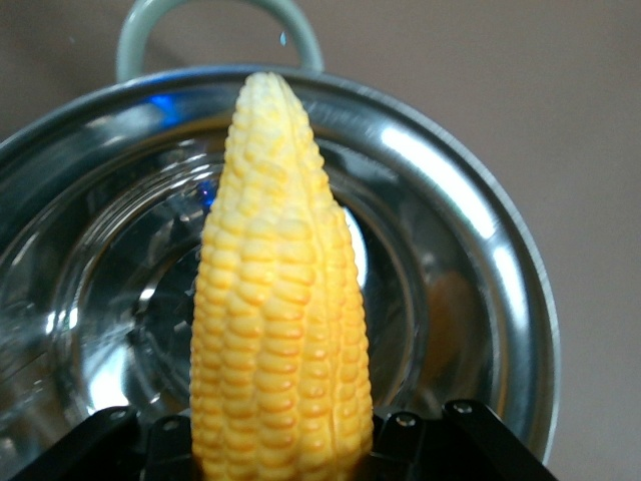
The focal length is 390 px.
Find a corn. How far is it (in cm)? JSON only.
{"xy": [275, 300], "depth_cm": 8.9}
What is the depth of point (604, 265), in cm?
33.0
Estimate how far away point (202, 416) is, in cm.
9.5
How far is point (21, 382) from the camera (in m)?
0.17
